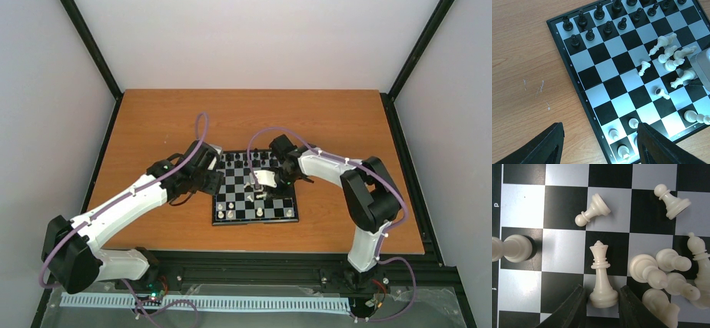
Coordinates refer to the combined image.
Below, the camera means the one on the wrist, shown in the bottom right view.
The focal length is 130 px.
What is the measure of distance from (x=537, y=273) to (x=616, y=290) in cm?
6.0

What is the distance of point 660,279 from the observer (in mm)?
63

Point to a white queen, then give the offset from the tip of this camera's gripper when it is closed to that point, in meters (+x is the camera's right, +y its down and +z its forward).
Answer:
(601, 267), offset (-0.001, -0.020, -0.010)

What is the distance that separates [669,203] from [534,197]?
0.094 m

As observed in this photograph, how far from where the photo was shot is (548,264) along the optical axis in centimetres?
9.8

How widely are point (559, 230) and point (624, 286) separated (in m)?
0.060

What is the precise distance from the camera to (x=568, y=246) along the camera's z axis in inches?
3.83

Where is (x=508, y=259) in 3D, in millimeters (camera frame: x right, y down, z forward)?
(-63, 9, 90)

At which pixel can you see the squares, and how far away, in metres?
[565,250], 0.097 metres

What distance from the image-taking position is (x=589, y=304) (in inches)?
3.86

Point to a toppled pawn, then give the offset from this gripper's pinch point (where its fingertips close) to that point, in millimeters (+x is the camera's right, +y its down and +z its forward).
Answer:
(592, 210), offset (-7, -57, -8)

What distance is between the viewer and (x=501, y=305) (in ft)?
0.327

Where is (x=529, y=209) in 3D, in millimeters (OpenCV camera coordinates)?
(-53, -26, 97)

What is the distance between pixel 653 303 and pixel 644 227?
0.051 metres

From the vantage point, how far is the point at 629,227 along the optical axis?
9.6 centimetres

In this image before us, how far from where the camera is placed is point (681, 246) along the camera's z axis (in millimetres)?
96

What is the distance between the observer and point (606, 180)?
9.6 cm
